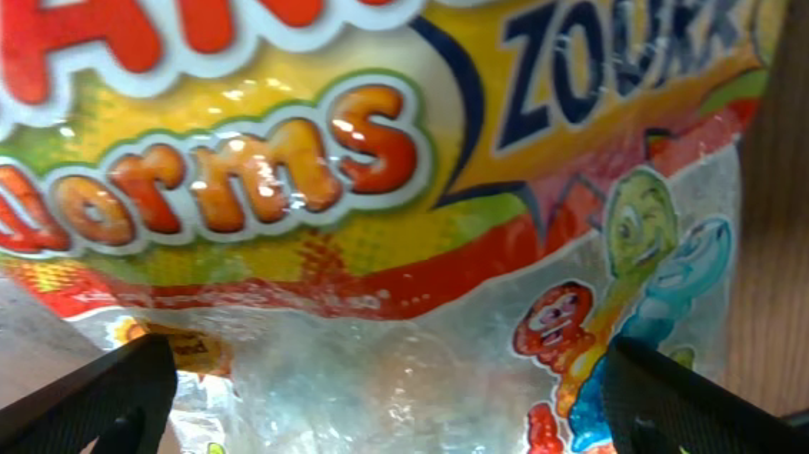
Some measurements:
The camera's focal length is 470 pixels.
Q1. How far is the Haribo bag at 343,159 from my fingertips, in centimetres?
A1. 5.6

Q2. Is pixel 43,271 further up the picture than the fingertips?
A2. yes

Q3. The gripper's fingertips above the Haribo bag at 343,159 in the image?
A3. no

